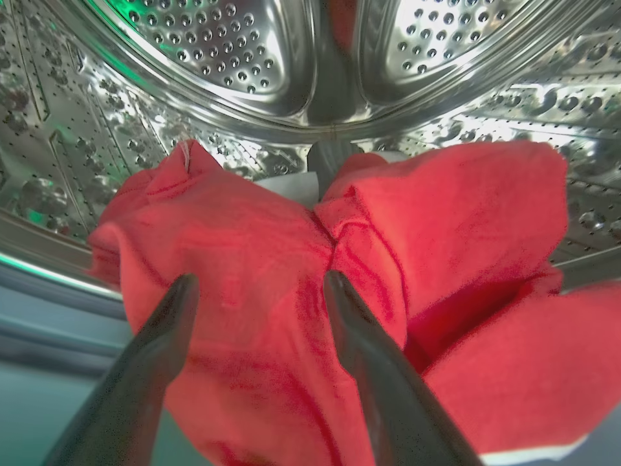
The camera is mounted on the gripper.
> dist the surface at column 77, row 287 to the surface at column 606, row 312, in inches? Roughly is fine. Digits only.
8
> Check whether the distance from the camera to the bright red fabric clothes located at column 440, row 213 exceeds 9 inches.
No
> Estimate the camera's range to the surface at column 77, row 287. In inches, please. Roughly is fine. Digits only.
5
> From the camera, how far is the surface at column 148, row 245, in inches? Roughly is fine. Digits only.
5
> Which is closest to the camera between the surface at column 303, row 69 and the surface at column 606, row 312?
surface at column 606, row 312
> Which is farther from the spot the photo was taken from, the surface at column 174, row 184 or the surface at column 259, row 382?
surface at column 174, row 184
